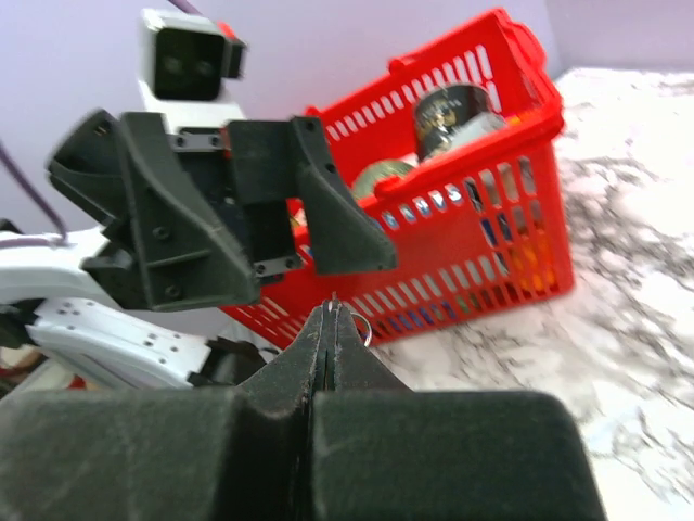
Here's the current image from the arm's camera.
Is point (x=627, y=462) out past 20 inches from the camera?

Nope.

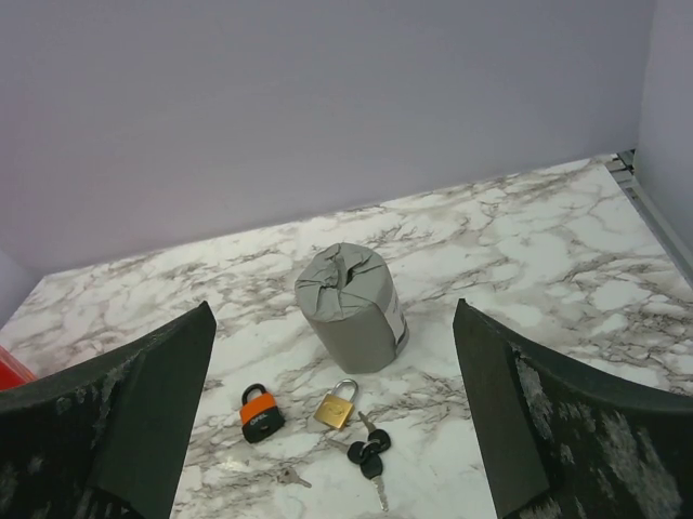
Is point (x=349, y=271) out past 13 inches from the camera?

Yep.

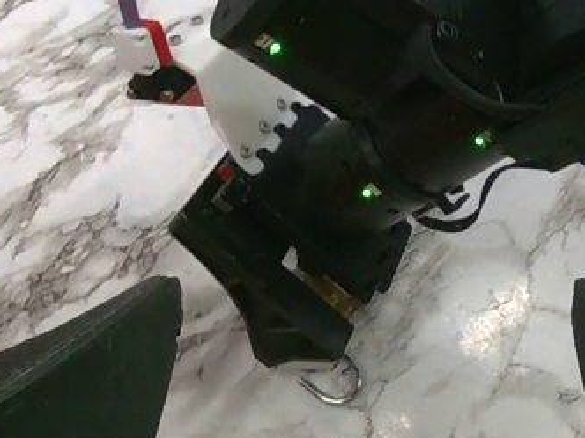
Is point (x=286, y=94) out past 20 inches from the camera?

Nope.

